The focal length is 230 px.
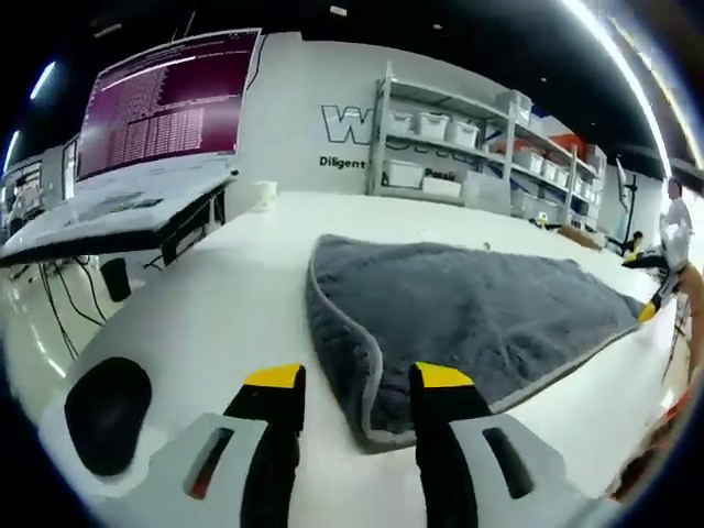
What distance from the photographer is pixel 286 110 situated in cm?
218.8

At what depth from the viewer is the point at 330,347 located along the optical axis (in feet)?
0.546

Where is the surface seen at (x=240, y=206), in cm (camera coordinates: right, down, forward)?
(-141.1, -69.3, 252.0)

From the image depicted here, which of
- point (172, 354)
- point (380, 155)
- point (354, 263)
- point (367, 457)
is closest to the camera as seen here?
point (367, 457)

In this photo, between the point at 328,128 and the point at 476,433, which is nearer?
the point at 476,433

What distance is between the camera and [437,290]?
272 mm

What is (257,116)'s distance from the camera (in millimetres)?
2122

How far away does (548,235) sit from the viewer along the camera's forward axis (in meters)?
0.841

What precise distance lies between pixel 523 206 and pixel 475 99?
1601mm

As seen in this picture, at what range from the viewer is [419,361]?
16.6cm

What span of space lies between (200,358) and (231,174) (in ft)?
0.669

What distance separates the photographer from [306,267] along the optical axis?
315 millimetres

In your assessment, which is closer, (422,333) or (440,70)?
(422,333)

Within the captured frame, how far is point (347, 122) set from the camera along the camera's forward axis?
2373 mm

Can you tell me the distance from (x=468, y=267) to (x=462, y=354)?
21.1 centimetres

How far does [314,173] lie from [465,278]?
2.588 m

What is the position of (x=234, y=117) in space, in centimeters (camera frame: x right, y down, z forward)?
(-16.8, -20.2, 24.3)

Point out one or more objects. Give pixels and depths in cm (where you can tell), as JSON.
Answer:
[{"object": "grey plush towel", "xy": [473, 314], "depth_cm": 23.0}, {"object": "white table", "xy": [209, 308], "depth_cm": 20.6}, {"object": "white cup", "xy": [264, 194], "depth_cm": 59.1}, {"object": "large screen", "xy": [165, 105]}]
